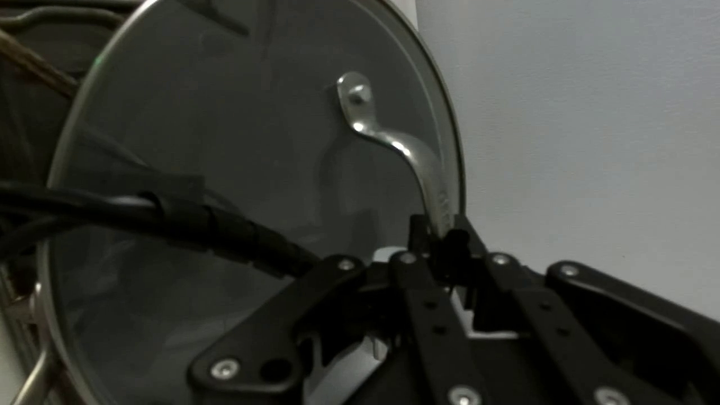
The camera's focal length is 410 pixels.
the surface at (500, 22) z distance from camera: 328 millimetres
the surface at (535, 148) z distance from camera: 346 millimetres
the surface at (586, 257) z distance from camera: 350 millimetres
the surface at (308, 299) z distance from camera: 108 millimetres
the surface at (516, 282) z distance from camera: 120 millimetres
